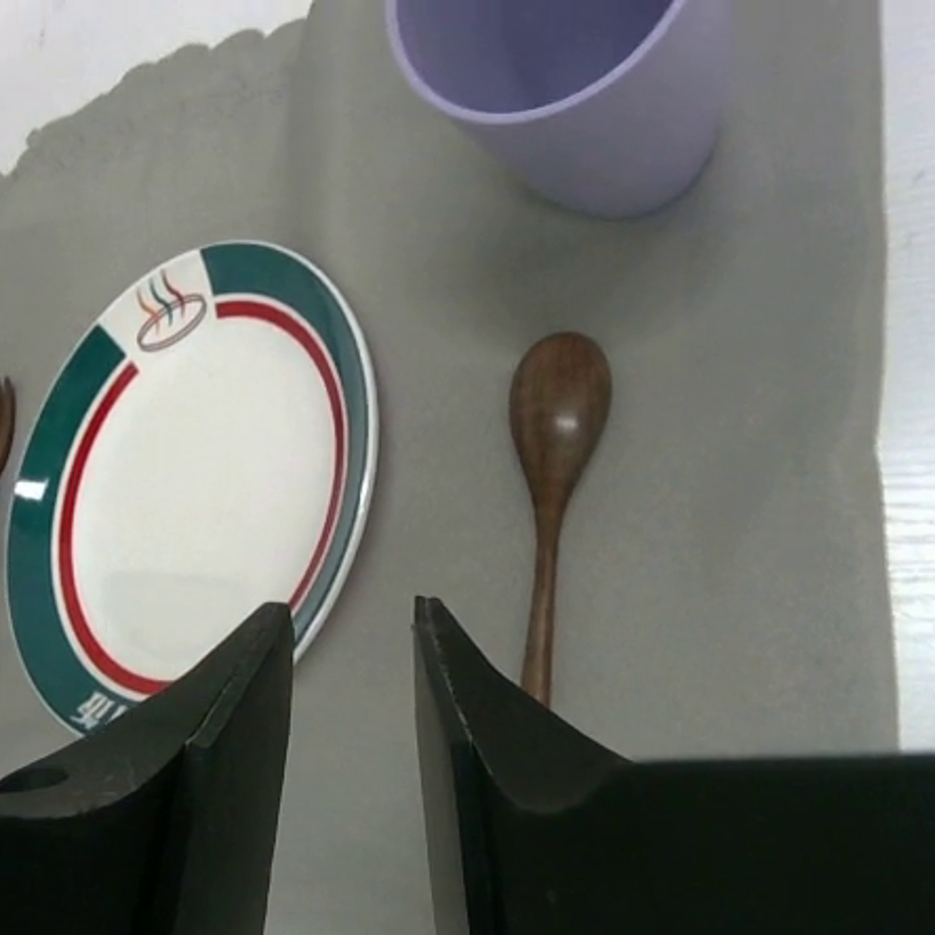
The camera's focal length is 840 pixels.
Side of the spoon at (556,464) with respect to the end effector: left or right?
right
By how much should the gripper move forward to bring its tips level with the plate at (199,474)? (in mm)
roughly 147 millimetres
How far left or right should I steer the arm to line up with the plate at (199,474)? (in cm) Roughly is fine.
left by 7 centimetres
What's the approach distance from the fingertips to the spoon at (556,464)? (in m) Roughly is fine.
roughly 0.10 metres
